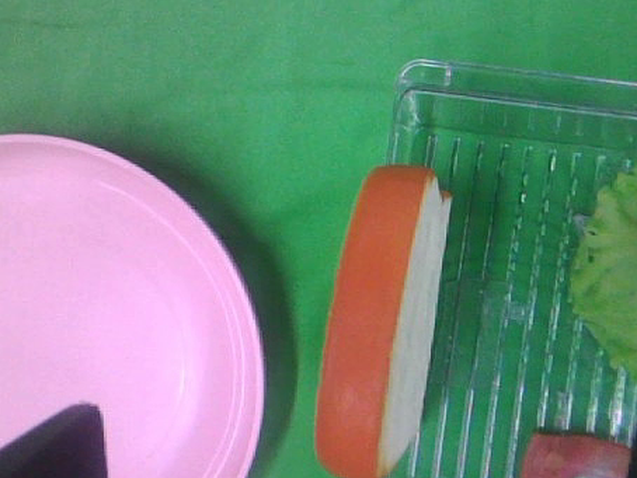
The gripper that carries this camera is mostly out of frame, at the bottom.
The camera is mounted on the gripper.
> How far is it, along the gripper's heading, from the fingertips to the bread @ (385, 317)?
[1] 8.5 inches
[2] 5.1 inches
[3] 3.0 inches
[3]
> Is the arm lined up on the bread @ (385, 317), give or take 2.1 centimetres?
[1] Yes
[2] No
[1]
